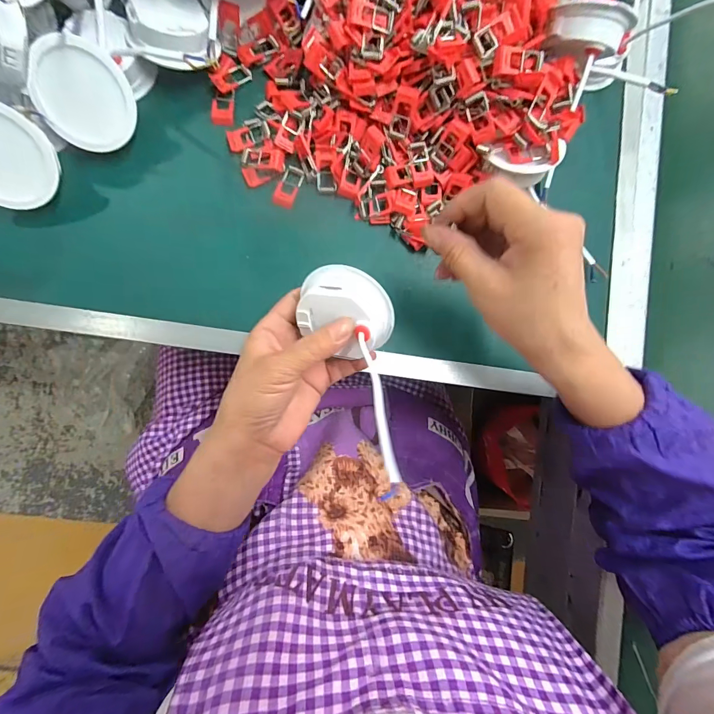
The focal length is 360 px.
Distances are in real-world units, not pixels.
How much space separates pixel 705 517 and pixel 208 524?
327 millimetres

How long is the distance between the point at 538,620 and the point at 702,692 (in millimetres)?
81

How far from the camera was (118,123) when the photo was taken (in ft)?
0.938

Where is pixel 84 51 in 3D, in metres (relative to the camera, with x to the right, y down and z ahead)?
(-0.199, -0.224, 0.262)

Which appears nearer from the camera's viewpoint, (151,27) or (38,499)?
(151,27)

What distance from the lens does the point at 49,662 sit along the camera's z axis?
0.735 ft

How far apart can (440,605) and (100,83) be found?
0.444 m

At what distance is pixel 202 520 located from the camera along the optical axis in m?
0.241

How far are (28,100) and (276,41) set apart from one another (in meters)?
0.203

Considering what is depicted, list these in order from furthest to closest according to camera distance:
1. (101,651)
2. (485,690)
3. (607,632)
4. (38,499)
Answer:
(38,499) > (607,632) > (101,651) > (485,690)

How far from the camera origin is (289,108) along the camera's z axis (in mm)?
309

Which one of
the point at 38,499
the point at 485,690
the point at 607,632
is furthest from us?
the point at 38,499

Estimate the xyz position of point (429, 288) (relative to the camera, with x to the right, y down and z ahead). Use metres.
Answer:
(0.065, -0.061, 0.318)

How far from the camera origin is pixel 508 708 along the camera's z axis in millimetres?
173

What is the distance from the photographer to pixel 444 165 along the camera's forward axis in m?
0.311

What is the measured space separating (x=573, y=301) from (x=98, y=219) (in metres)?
0.371

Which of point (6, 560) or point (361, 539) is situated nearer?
point (361, 539)

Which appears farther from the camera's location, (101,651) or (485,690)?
(101,651)

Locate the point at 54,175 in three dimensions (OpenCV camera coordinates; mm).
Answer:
(-238, -143, 282)

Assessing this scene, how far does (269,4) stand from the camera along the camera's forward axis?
30.6 centimetres

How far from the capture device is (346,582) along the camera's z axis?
0.781ft

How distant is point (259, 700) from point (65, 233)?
361 millimetres

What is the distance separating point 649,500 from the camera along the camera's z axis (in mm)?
251
